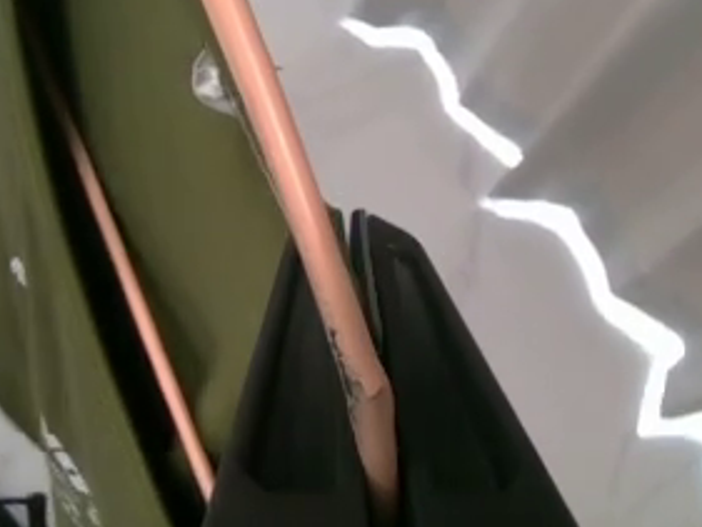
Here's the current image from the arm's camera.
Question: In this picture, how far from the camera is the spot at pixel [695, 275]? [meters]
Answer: Looks like 1.21 m.

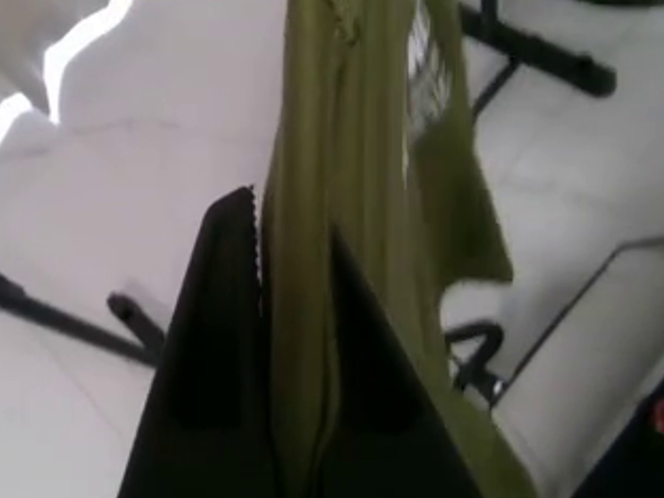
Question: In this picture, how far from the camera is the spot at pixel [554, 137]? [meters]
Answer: Looks like 1.09 m.

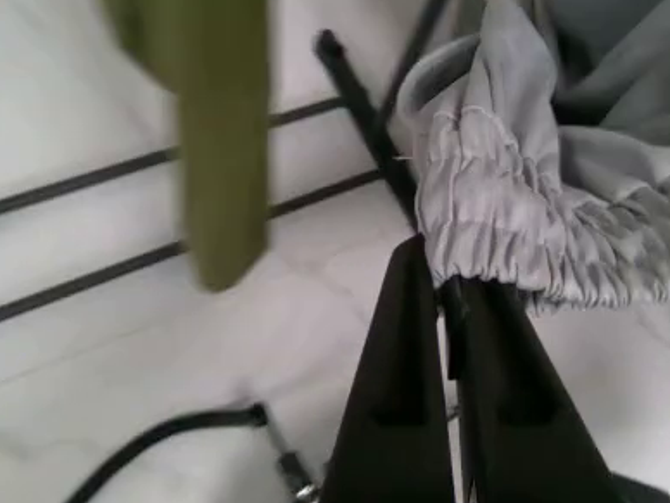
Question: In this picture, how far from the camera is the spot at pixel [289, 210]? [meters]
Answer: Looks like 0.88 m.

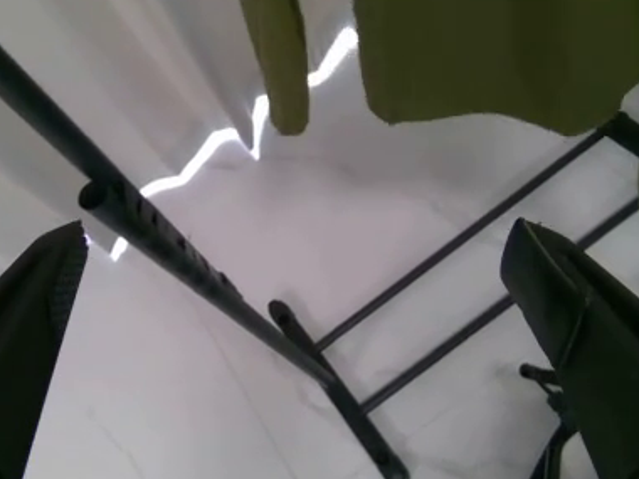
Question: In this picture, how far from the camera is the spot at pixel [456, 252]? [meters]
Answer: Looks like 1.08 m.

